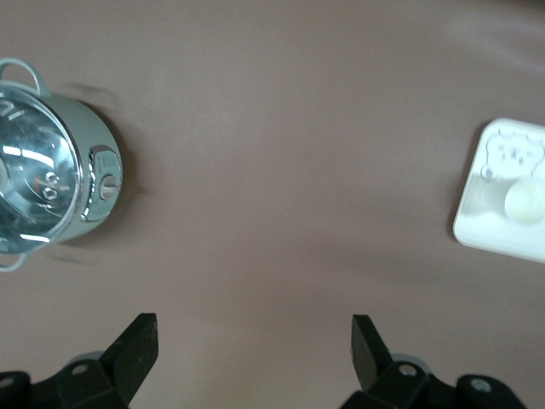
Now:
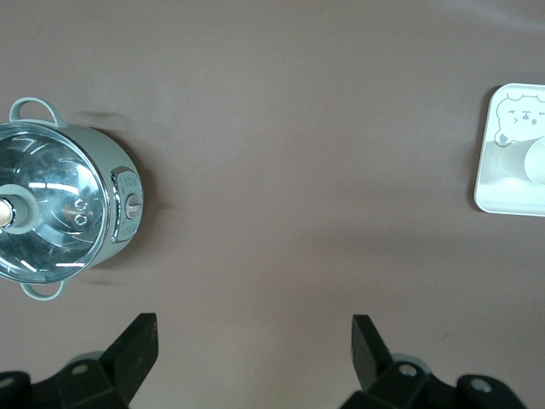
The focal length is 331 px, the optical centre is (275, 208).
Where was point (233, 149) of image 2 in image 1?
[221, 144]
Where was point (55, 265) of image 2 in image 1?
[19, 236]
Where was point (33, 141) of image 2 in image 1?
[12, 106]
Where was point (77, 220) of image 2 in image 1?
[46, 193]
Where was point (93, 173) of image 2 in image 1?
[70, 147]
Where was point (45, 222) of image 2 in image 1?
[15, 190]
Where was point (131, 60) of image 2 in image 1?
[129, 37]
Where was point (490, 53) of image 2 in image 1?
[488, 86]
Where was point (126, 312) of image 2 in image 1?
[89, 293]
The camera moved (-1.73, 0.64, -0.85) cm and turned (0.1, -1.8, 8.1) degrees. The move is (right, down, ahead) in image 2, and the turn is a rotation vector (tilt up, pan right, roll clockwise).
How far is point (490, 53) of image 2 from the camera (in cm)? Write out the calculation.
Match in image 1: (488, 86)
Lens distortion: small
With the camera's turn undone = (488, 86) rotated by (-0.1, 1.8, -8.1) degrees = (483, 54)
Disparity in x = 483 − 490 = -7 px, too small to triangulate
Estimated depth ≈ 55.0 cm
